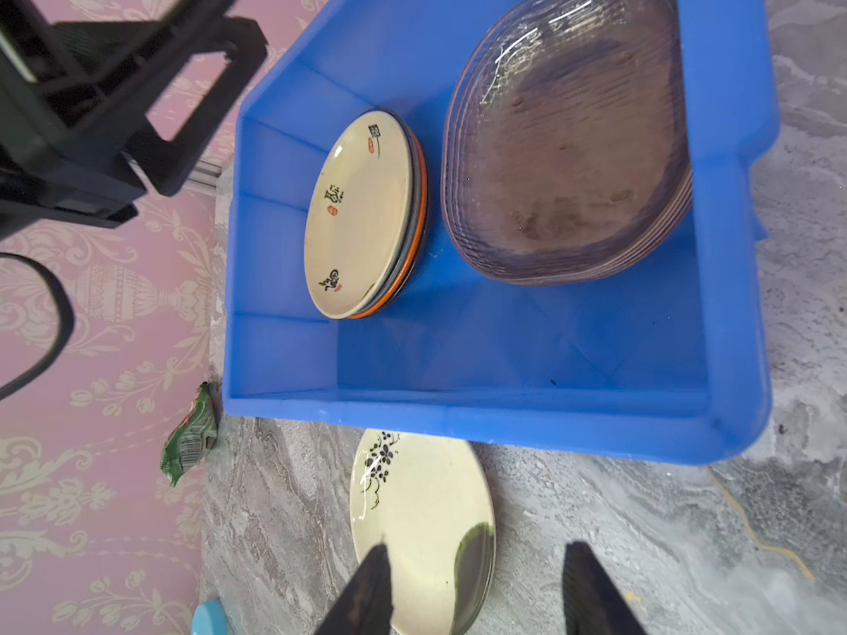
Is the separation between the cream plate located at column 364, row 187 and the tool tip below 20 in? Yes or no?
yes

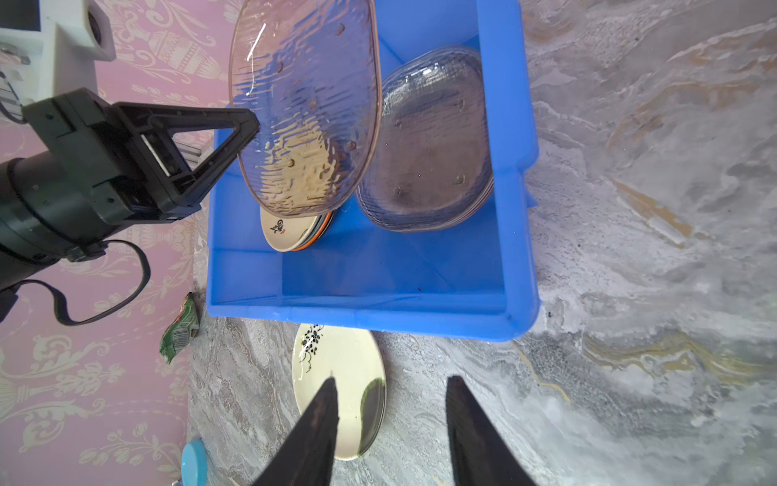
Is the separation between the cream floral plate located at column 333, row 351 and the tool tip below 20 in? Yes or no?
yes

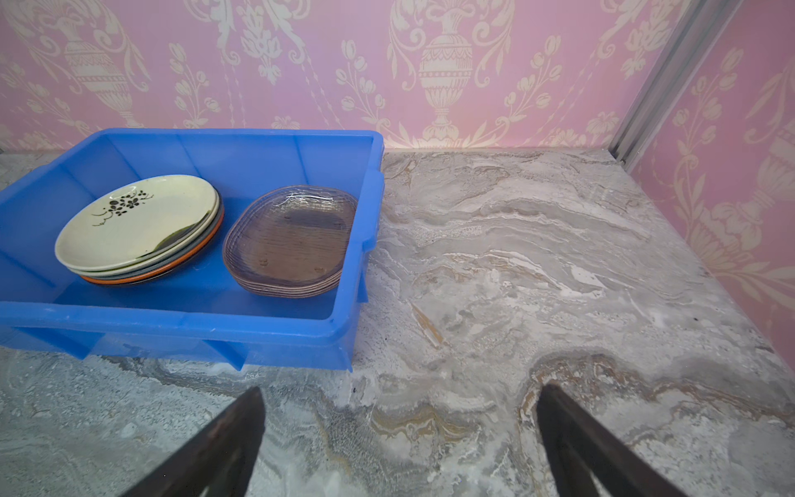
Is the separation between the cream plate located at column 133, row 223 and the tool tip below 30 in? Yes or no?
yes

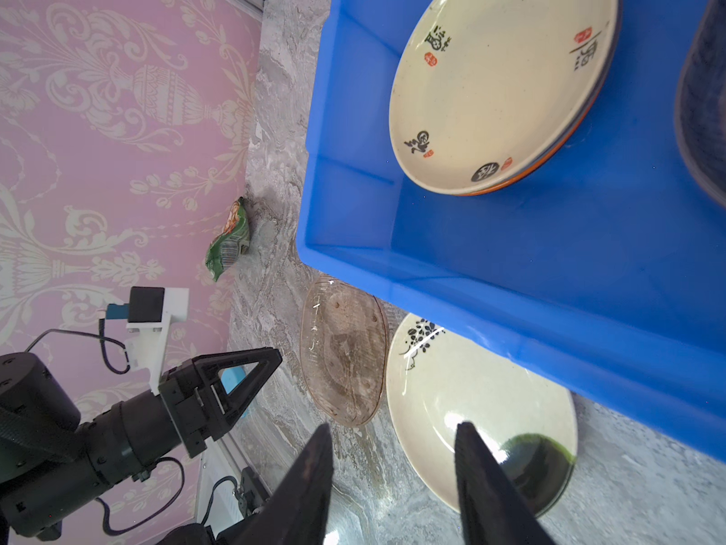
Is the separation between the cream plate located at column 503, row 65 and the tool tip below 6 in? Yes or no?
no

